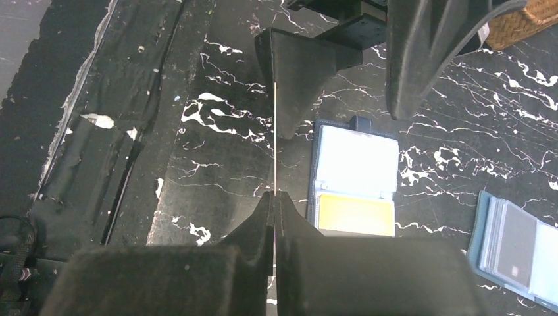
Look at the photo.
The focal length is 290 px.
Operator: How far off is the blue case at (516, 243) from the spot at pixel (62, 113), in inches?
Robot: About 20.5 inches
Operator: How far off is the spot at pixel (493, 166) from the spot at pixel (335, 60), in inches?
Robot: About 11.9 inches
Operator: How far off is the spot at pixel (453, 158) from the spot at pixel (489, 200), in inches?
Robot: About 2.7 inches
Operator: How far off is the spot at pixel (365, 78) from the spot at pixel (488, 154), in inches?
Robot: About 7.9 inches
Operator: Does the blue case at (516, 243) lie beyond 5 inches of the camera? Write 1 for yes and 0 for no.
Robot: 1
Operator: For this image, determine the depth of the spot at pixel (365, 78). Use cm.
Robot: About 36.5 centimeters
